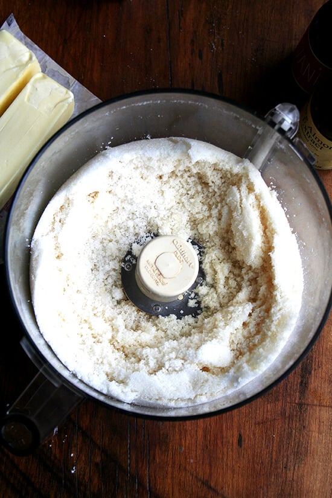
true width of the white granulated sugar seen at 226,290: 18 centimetres
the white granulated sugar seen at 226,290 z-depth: 49 centimetres
